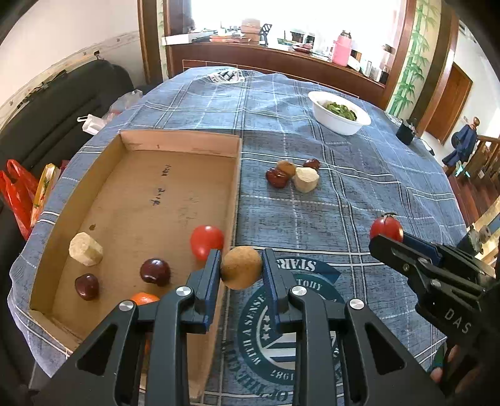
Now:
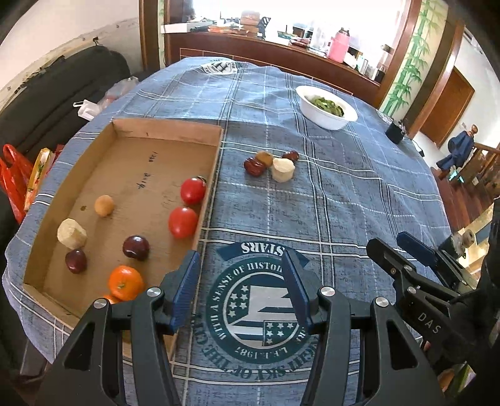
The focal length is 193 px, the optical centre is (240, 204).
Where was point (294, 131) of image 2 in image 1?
[311, 138]
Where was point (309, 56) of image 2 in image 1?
[312, 62]
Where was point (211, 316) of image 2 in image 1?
[244, 342]
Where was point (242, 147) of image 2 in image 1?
[261, 157]
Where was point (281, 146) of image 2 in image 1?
[300, 155]
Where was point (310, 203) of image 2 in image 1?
[336, 213]
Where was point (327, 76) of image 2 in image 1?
[332, 80]
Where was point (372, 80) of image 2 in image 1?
[377, 82]
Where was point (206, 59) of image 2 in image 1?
[211, 68]
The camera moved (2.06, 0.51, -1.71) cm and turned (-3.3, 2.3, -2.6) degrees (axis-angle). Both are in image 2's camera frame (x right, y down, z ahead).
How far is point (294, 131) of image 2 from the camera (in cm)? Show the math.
Same point in image 1: (311, 138)
Lens distortion: too large to triangulate
Estimated depth: about 34.3 cm
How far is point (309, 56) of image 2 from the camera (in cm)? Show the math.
Same point in image 1: (312, 62)
Lens distortion: too large to triangulate
Estimated depth: about 60.8 cm
